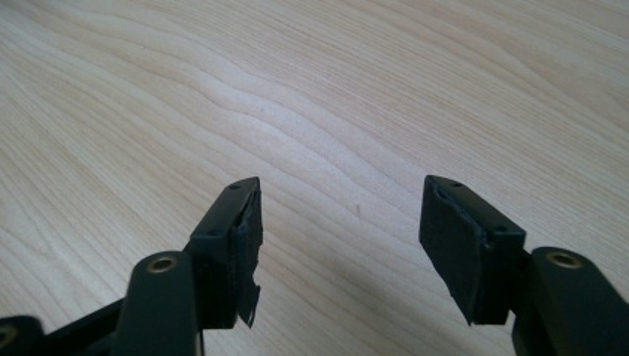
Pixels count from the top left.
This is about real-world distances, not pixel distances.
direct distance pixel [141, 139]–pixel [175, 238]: 6.1 centimeters
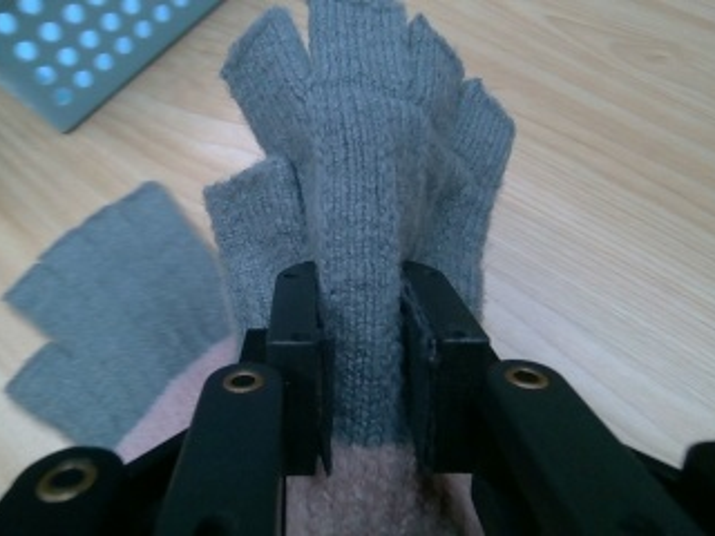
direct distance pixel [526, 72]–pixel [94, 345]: 26.2 centimeters
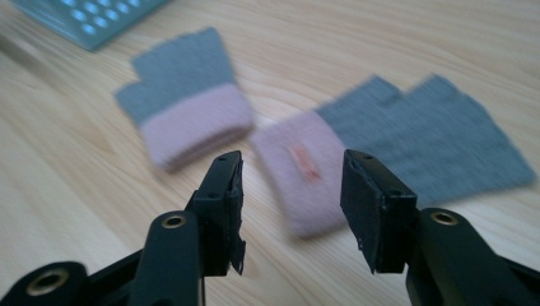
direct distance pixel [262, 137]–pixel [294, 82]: 7.2 centimeters
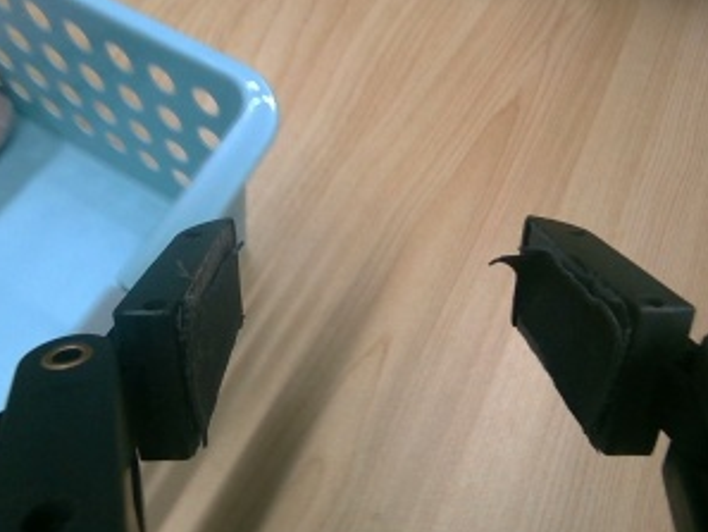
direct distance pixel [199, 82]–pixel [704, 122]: 25.9 centimeters
